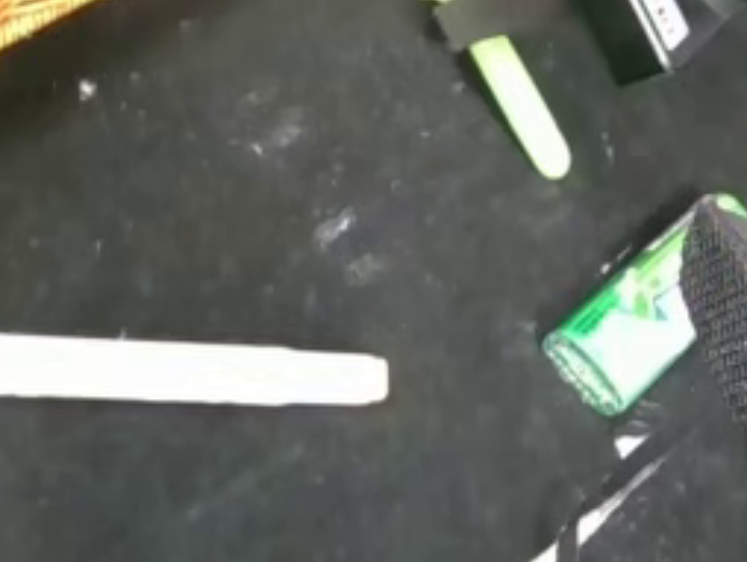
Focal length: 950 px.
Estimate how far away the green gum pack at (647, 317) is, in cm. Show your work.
Physical size ≈ 3.1 cm
Edges: (612, 279), (681, 355)
Apparent size = sqrt((681 - 612)^2 + (355 - 279)^2) = 103 px
Distance from the camera = focal length * physical size / apparent size = 950 * 3.1 / 103 = 28.6 cm
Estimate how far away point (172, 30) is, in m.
0.312
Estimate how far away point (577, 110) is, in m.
0.331
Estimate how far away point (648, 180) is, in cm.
32.7
